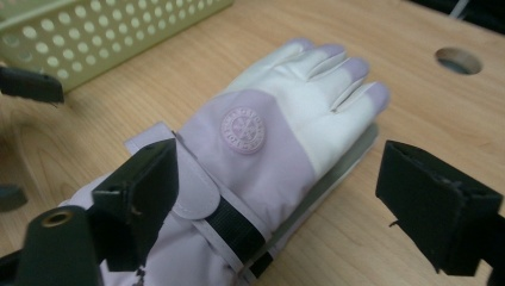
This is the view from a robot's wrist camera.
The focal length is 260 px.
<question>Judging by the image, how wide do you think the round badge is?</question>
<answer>About 2.7 cm.</answer>
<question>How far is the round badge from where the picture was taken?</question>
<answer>About 15.6 cm.</answer>
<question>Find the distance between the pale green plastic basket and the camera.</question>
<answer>About 24.3 cm.</answer>
